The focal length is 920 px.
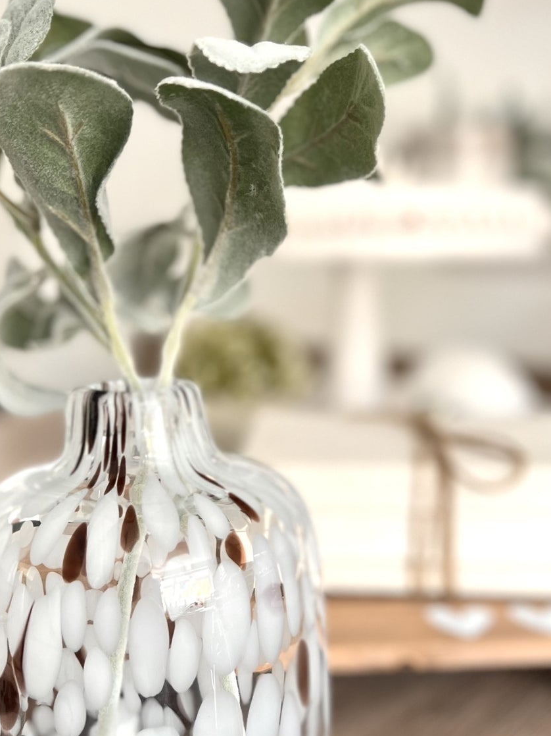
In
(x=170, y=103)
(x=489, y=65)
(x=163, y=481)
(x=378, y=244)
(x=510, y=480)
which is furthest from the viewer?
(x=489, y=65)

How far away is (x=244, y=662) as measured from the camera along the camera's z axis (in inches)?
10.3

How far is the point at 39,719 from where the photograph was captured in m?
0.26

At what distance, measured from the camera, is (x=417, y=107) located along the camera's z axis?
3.42ft

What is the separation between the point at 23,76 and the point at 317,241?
55 centimetres

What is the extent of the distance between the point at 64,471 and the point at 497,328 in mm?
764

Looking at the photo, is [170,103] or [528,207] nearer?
[170,103]

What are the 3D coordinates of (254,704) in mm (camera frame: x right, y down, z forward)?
(-6, 97, 262)

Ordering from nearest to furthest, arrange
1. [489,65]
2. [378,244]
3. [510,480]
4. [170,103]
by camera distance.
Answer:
[170,103] → [510,480] → [378,244] → [489,65]

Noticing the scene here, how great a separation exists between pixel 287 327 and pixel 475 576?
2.51 feet

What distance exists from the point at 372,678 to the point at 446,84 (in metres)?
0.72

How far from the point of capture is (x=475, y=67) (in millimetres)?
987

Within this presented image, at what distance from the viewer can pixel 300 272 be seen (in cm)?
117

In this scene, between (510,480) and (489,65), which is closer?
(510,480)

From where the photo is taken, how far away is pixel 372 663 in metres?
0.41

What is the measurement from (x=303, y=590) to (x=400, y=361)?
0.78 meters

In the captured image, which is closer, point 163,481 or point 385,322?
point 163,481

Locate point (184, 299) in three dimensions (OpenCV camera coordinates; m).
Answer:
(-0.03, -0.02, 0.28)

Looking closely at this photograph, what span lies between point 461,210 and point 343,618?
0.43 m

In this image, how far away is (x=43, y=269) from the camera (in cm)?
31

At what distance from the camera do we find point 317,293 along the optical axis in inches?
45.8

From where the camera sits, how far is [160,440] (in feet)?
0.91

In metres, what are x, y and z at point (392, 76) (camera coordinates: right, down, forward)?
(0.04, -0.10, 0.32)
